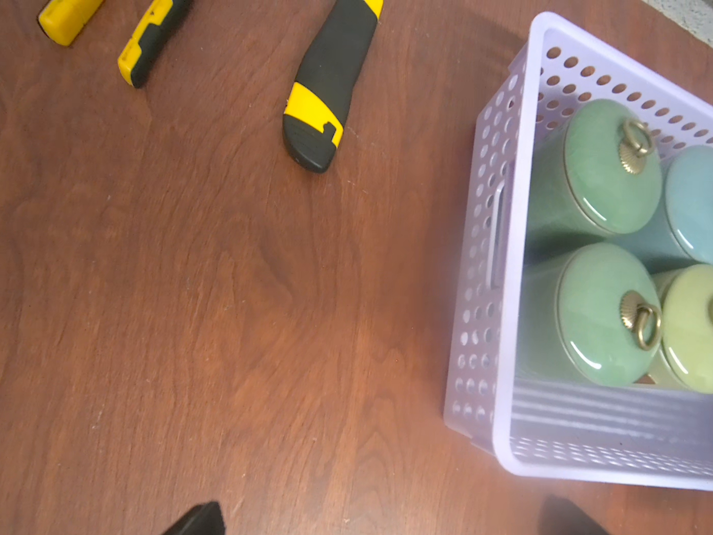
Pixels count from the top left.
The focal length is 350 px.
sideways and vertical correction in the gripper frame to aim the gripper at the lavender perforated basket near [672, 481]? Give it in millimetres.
It's 170 millimetres right and 87 millimetres down in the gripper's frame.
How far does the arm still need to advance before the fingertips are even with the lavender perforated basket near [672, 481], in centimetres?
7.8 centimetres or so.
